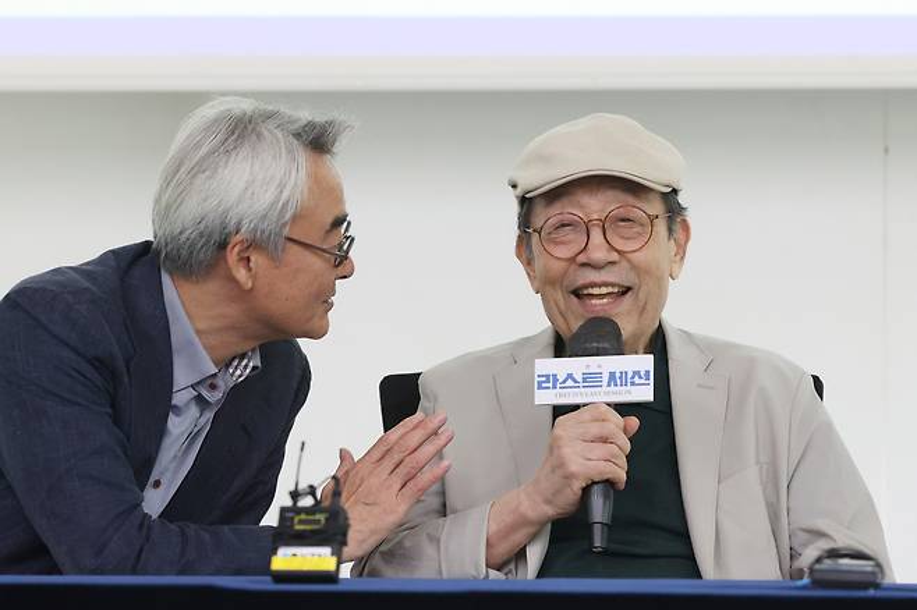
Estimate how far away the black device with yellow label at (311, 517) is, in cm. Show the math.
Edges: (304, 441), (275, 582)
True span ≈ 12.8 cm
Span in pixels = √((304 − 275)² + (582 − 441)²) = 144 px
Focal length ≈ 4080 px
Depth = focal length × true span / span in pixels = 4080 × 12.8 / 144 = 362.7 cm
